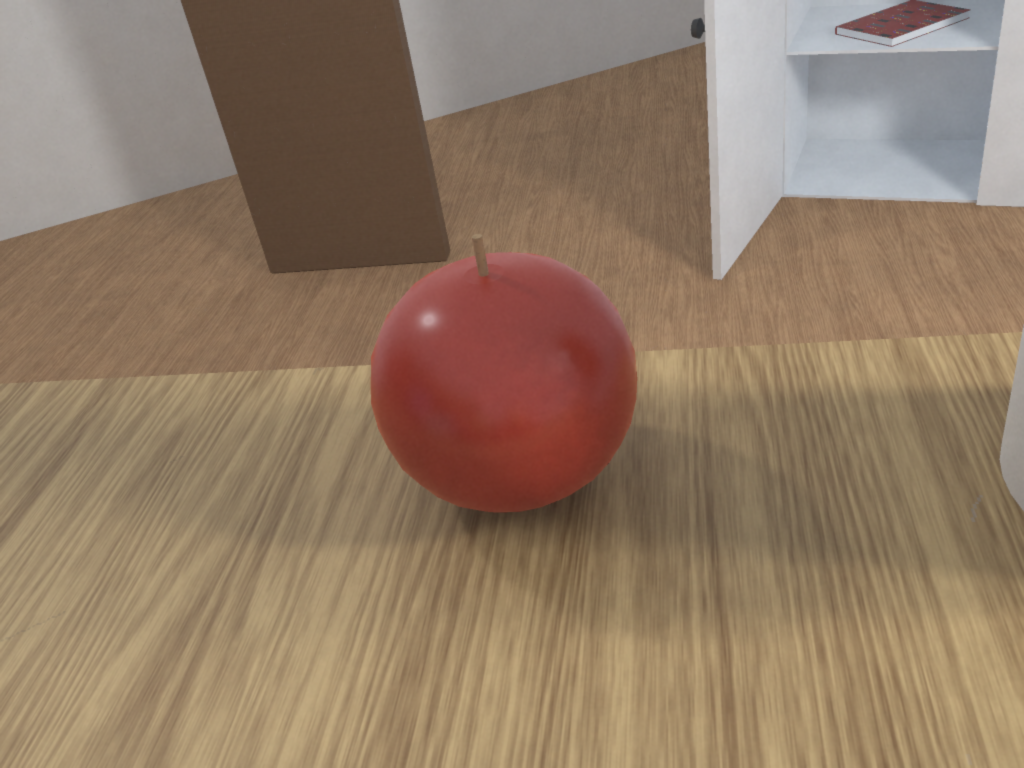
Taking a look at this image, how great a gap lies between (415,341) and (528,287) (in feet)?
0.097

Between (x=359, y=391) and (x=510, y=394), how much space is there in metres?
0.110

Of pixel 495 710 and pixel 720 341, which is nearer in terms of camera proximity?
pixel 495 710

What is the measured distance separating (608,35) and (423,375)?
7.900ft

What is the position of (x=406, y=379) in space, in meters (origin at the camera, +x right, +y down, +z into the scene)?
(-0.025, -0.001, 0.224)

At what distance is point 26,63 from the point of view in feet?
6.504

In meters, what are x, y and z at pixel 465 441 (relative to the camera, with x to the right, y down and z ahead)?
(-0.011, 0.013, 0.219)

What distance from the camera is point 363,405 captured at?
12.09 inches

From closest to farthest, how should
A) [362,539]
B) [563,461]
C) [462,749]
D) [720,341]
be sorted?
[462,749]
[563,461]
[362,539]
[720,341]

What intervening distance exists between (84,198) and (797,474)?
2.213 m

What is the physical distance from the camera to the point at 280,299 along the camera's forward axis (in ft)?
5.581

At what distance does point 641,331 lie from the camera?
1.442 metres

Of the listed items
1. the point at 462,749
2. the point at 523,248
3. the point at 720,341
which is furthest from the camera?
the point at 523,248

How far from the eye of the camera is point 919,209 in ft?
5.331

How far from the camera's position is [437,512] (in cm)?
26.0

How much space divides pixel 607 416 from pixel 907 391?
10.1cm

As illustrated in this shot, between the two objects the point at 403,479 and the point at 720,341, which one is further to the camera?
the point at 720,341

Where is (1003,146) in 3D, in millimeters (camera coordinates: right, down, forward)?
(788, -381, 1533)

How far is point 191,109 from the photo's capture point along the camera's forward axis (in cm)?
214.9

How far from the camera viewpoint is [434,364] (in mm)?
220

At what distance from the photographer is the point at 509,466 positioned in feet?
0.728

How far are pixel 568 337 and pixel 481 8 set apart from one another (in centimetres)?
224.9
